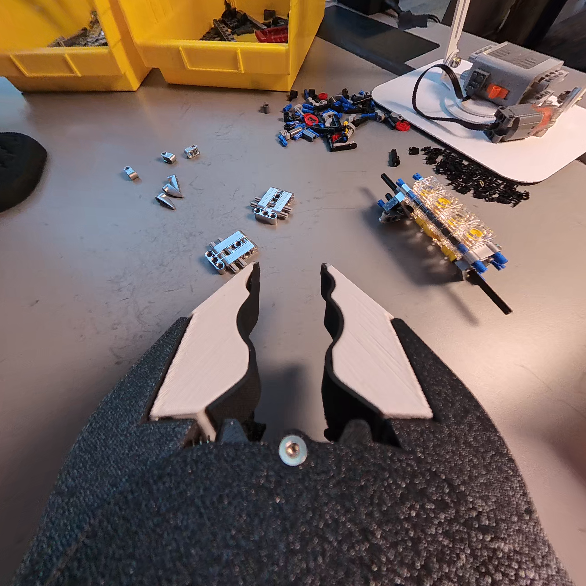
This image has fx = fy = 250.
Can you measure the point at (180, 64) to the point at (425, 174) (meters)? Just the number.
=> 0.340
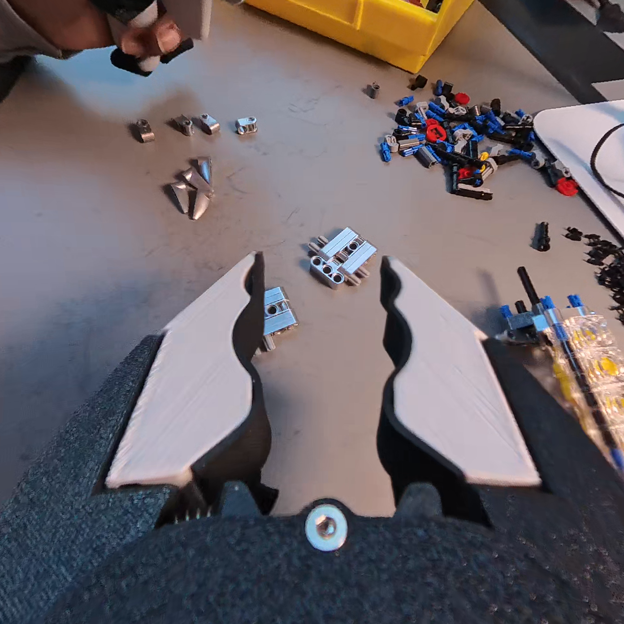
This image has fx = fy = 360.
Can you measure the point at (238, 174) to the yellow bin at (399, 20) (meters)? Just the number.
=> 0.179
